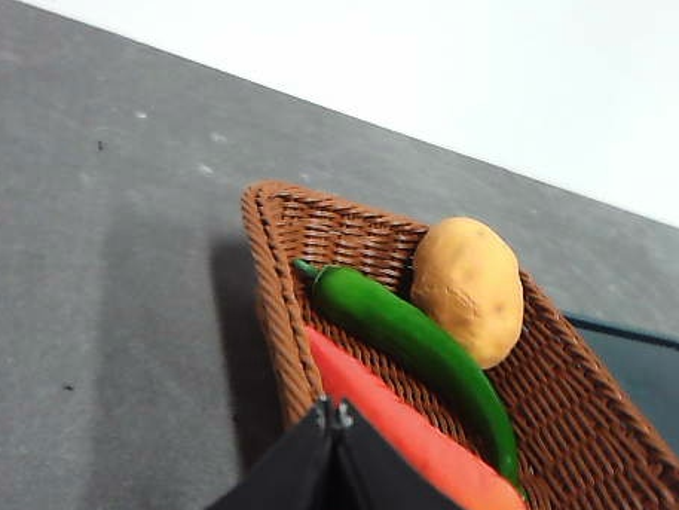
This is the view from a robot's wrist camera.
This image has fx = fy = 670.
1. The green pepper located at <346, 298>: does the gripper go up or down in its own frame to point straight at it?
In the tool frame, the vertical direction toward the green pepper located at <346, 298> is down.
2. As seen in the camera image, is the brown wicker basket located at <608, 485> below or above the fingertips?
In the camera image, the brown wicker basket located at <608, 485> is below the fingertips.
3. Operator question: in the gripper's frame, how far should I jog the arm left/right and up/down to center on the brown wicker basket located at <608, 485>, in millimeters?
Go 129 mm to the right and 129 mm down.
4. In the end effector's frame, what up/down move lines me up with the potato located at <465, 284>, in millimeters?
For the arm to point straight at the potato located at <465, 284>, its up/down shift in the gripper frame is 56 mm down.
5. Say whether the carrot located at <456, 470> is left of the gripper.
nope
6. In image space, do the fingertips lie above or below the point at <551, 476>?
The fingertips appear above the point at <551, 476> in the photo.
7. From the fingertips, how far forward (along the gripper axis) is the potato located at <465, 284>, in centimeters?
22.7 cm in the pointing direction.
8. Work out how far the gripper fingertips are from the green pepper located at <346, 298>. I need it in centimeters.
22.5 cm from the fingertips.
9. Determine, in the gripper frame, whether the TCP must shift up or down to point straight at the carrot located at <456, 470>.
In the gripper frame, pointing straight at the carrot located at <456, 470> requires the gripper to move down.
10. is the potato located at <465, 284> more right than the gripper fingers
yep
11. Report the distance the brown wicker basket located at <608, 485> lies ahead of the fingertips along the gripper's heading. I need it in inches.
That'd be 6.0 in.
